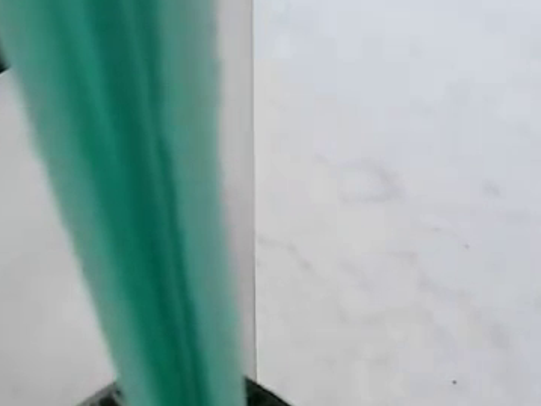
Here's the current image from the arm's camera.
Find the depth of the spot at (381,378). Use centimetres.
Approximately 24.9 centimetres.
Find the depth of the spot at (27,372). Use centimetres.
Approximately 28.7 centimetres.
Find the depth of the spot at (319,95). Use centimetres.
Approximately 36.2 centimetres.
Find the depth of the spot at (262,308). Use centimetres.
Approximately 28.3 centimetres.
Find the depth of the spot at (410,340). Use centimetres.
Approximately 25.6 centimetres.
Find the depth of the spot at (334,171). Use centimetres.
Approximately 32.4 centimetres.
